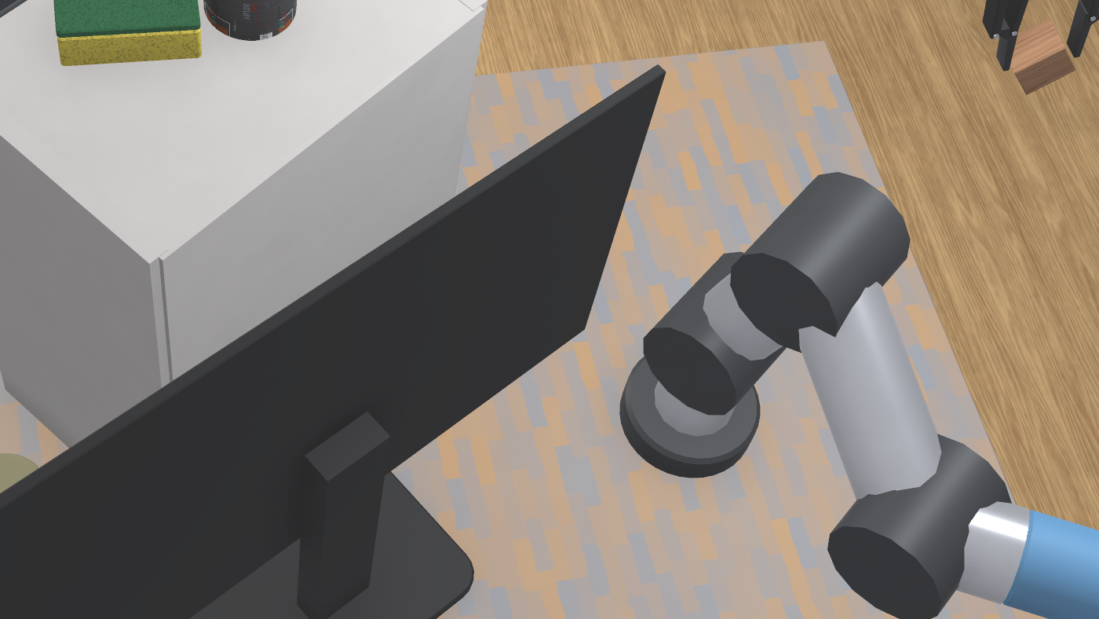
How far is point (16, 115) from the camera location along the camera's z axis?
3.570 ft

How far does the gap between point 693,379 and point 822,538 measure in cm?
21.6

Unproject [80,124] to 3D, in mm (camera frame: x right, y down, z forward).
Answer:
(-301, -119, 1092)

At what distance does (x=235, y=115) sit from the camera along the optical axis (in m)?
1.114

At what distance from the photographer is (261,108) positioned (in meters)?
1.120

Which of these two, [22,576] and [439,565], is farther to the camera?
[439,565]

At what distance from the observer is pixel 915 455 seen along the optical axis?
3.995 feet

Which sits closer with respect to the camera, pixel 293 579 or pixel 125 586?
pixel 125 586

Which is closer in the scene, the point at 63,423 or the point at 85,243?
the point at 85,243

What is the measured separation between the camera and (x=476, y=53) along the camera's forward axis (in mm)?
1231

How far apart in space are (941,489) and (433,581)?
1.434 ft

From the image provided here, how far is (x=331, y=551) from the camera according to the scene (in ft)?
4.153

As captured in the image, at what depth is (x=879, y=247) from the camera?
124.3 centimetres

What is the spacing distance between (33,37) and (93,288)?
0.170 meters

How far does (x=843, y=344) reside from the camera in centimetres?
122.9

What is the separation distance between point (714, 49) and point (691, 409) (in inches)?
62.85

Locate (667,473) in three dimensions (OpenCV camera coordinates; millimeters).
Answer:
(104, 145, 1505)
